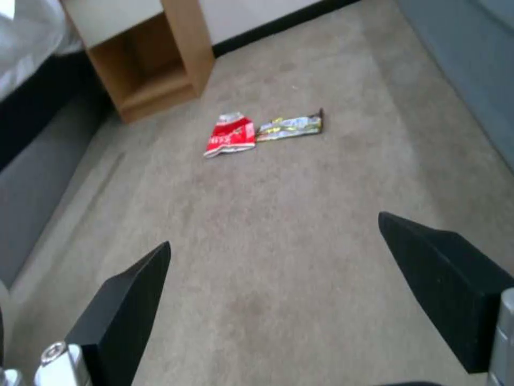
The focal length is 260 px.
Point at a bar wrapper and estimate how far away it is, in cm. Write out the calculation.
Position in the image: (279, 129)
Edge pixels: (256, 135), (323, 120)
Size in pixels = √((323 − 256)² + (135 − 120)²) = 69 px
Actual size ≈ 19.1 cm
Depth = focal length × actual size ÷ size in pixels = 260 × 19.1 ÷ 69 = 72.0 cm
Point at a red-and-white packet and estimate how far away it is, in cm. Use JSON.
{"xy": [233, 135], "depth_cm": 77.5}
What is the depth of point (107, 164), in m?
1.012
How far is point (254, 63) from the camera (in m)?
1.102
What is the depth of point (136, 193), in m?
0.812
